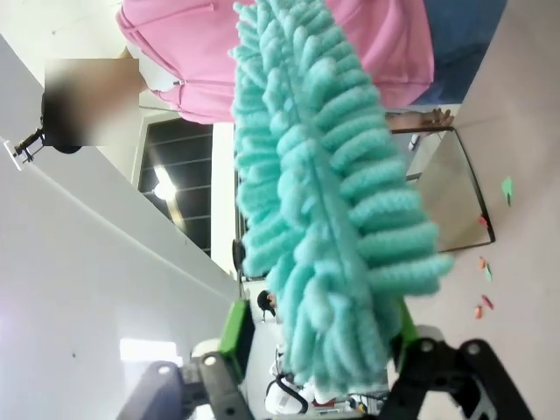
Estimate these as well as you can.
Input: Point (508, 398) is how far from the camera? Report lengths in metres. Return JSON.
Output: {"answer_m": 0.06}
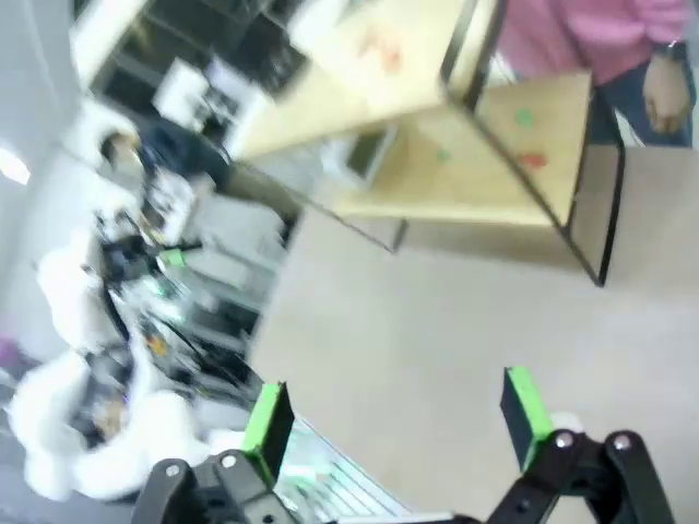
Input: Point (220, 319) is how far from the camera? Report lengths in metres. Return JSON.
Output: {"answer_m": 2.68}
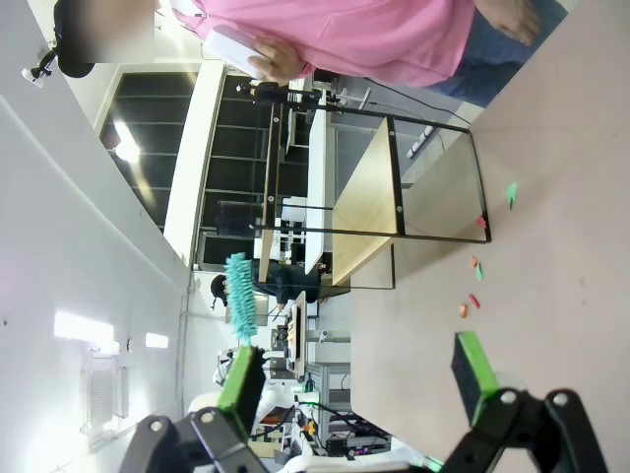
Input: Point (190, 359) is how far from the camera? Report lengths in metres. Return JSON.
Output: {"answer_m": 5.13}
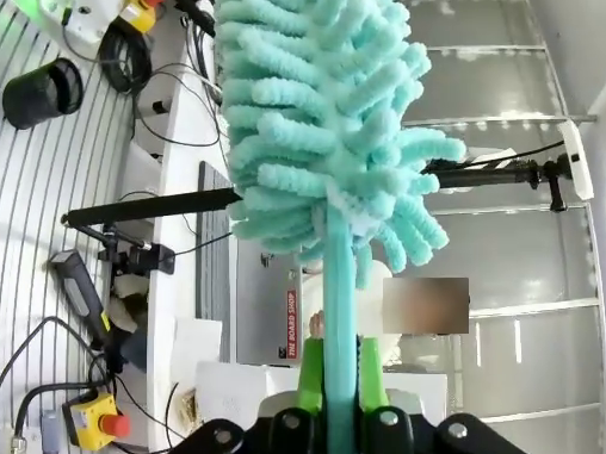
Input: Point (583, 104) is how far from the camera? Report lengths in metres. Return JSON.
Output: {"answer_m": 2.40}
